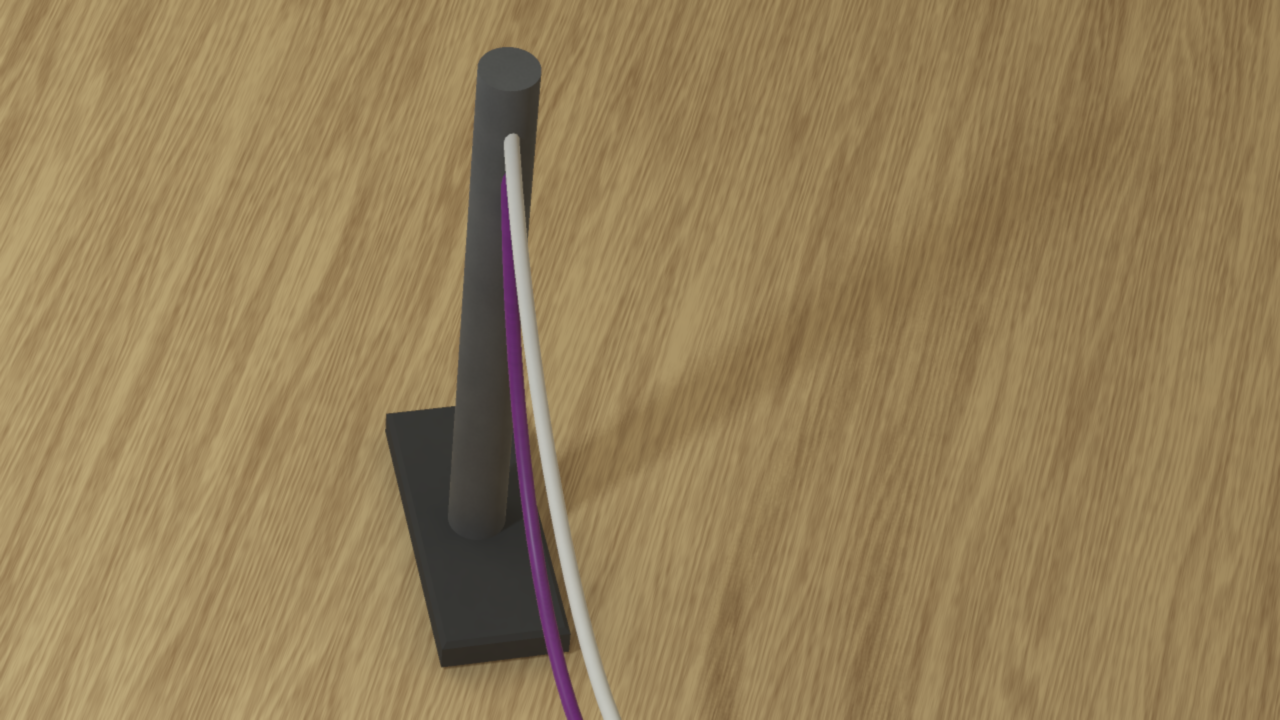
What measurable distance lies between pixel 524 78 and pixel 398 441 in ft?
0.817

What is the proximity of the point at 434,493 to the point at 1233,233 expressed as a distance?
38.6 cm

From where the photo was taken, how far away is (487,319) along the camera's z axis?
1561mm

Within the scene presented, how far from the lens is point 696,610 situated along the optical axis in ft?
5.435

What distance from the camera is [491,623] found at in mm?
1625

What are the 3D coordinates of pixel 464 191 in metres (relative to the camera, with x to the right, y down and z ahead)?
(-0.075, -0.072, 1.804)

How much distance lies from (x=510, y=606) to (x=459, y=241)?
21.2 cm

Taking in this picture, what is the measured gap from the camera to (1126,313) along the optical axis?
1.785m

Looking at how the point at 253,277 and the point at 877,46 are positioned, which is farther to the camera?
the point at 877,46

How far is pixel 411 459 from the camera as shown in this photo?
1679 millimetres

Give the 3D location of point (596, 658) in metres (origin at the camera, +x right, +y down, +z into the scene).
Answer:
(-0.015, 0.102, 1.447)

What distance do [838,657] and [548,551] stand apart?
12.1 cm

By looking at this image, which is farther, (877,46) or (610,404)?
(877,46)

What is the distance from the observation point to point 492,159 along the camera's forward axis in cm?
150.1

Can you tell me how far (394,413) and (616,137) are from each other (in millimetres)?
202

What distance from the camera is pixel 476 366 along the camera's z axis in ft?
5.187

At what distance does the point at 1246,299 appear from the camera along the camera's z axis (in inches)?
70.70

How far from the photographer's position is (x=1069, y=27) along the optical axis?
190.4 centimetres

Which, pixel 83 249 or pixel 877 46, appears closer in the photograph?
pixel 83 249

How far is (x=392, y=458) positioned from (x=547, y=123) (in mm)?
210

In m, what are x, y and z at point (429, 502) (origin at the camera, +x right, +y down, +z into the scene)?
(-0.083, 0.056, 1.664)
